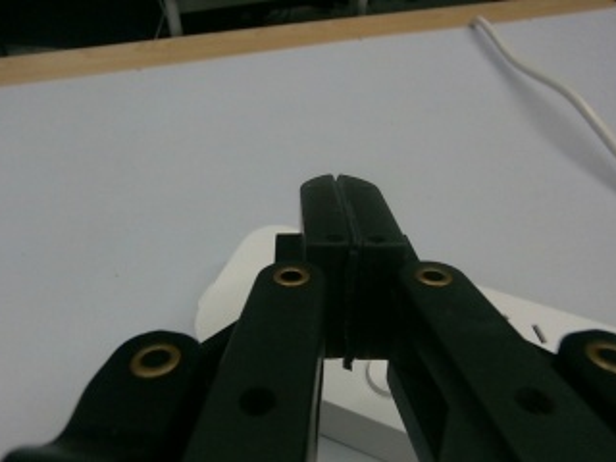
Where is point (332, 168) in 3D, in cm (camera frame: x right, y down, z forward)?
(1.5, -3.9, 25.9)

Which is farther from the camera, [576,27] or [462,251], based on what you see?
[576,27]

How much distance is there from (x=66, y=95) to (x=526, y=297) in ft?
1.099

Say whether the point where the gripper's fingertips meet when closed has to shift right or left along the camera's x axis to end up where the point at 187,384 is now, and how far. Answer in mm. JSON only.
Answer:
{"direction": "left", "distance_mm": 26}

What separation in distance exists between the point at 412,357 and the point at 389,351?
1.2 cm

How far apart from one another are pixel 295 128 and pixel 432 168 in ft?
0.314

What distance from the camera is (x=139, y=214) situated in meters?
0.228

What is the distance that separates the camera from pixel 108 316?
185mm

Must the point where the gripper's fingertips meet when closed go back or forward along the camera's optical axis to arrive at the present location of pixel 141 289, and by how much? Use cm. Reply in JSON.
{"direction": "forward", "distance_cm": 8.3}

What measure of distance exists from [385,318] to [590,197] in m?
0.228

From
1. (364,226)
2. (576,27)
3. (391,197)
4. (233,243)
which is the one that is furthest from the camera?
(576,27)

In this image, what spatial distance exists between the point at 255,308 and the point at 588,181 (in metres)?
0.268

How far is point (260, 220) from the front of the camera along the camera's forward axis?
228 mm

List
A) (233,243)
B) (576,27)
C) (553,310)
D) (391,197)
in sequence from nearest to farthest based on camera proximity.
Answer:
(553,310) < (233,243) < (391,197) < (576,27)

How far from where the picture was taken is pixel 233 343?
6.1 centimetres

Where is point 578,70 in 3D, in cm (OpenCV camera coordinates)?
(23.5, -14.0, 36.1)

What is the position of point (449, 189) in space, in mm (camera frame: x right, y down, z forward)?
(85, -25, 250)

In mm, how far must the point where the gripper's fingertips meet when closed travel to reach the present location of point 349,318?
30

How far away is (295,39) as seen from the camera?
0.418 m

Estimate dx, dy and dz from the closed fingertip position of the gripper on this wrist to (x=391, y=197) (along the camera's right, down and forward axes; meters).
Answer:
(0.039, -0.026, 0.131)

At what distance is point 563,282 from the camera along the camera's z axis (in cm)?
20.6

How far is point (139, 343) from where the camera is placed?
0.063 m

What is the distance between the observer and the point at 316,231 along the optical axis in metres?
0.084

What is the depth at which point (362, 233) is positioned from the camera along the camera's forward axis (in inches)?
3.29

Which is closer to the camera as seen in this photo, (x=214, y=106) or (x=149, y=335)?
(x=149, y=335)

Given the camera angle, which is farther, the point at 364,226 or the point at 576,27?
the point at 576,27

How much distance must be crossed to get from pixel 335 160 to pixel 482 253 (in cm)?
10.3
